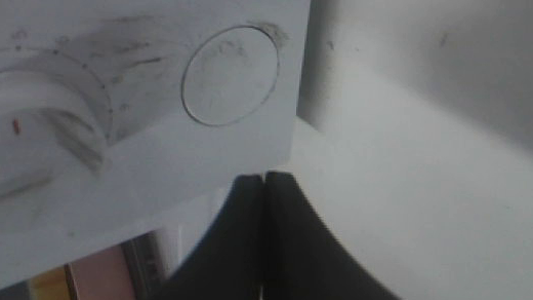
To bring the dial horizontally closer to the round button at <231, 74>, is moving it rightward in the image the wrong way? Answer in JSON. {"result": "no"}
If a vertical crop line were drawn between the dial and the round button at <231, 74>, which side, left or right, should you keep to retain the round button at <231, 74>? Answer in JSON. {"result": "right"}
